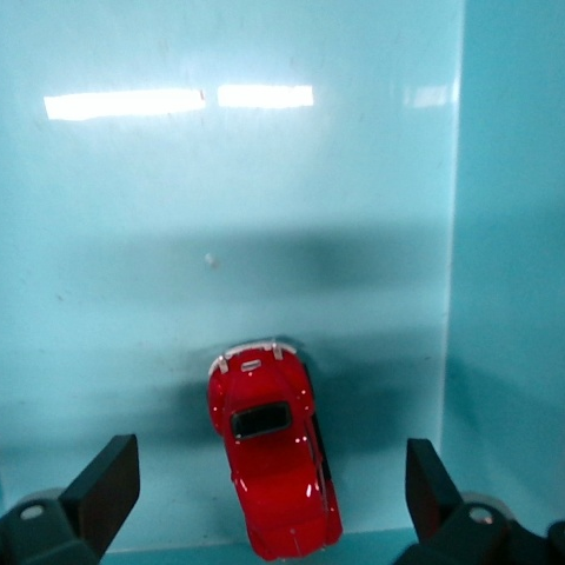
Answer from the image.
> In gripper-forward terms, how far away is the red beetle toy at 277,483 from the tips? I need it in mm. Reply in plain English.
About 24 millimeters along the axis.
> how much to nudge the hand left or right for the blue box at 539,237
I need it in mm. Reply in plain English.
I'd say 90 millimeters right.
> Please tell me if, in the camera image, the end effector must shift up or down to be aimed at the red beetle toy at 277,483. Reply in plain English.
Down, as the camera sees it.
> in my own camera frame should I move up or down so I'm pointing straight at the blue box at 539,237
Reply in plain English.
Go up to aim at the blue box at 539,237.
